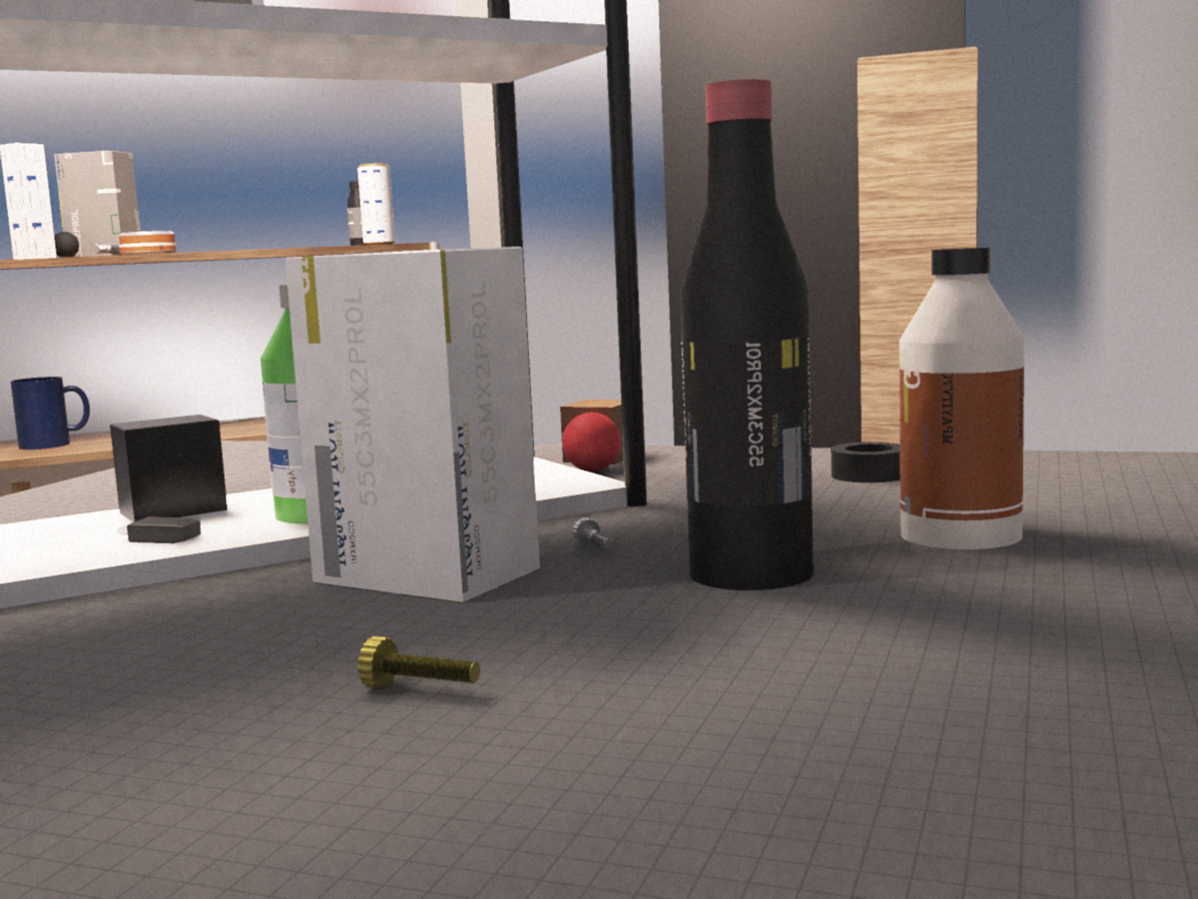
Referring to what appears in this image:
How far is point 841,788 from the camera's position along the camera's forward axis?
14.12 inches

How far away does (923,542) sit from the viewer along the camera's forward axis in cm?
63.5

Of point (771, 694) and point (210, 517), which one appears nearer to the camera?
point (771, 694)

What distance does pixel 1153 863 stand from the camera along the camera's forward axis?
1.012ft

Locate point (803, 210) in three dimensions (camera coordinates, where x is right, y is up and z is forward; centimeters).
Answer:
(46.8, 54.8, 280.1)

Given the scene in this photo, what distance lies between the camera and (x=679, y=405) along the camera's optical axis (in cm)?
298.0

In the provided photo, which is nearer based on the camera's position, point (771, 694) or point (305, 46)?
point (771, 694)

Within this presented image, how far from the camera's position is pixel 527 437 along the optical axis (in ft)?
1.994

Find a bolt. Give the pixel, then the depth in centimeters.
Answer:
(590, 533), 65.8 centimeters

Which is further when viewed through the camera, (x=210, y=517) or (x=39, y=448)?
(x=39, y=448)

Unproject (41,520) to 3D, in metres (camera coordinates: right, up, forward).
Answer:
(-0.339, -0.043, 0.743)

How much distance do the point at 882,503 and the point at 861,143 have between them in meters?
1.998

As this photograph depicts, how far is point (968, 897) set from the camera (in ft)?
0.973

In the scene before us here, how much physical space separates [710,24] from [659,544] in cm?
238.3

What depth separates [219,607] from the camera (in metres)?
0.580

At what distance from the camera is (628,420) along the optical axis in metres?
0.755

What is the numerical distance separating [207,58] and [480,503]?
0.326 meters

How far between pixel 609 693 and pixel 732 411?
164 millimetres
